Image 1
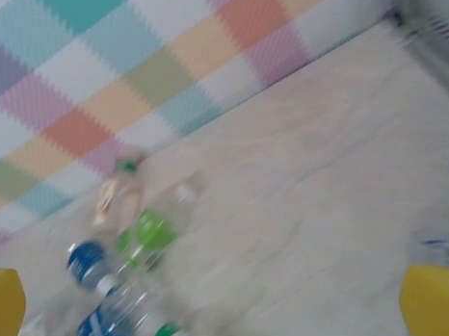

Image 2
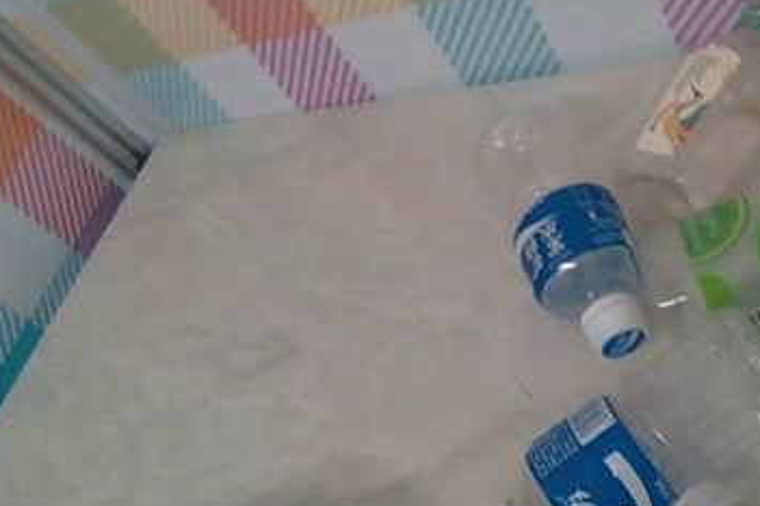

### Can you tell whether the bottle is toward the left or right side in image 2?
right

